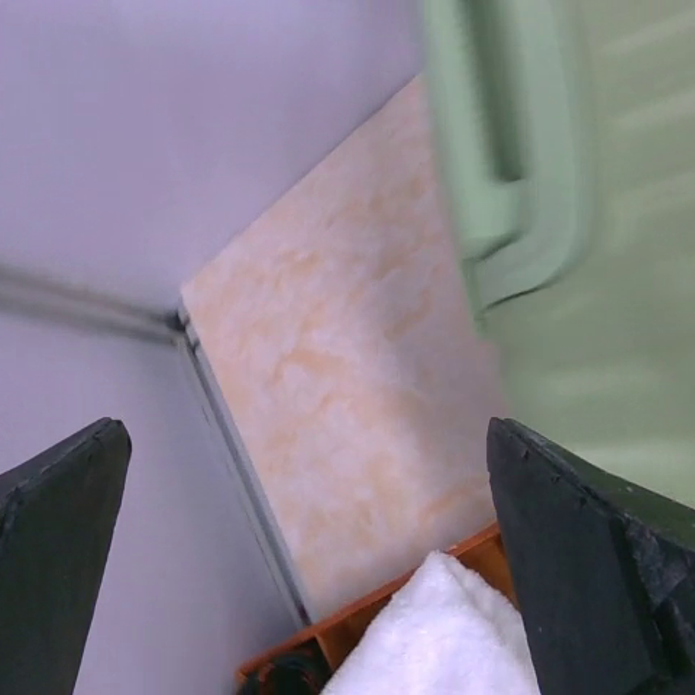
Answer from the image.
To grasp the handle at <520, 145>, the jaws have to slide right.
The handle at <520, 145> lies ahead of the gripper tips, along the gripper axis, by 143mm.
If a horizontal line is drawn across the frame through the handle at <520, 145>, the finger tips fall below it.
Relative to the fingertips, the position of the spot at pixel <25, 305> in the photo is higher.
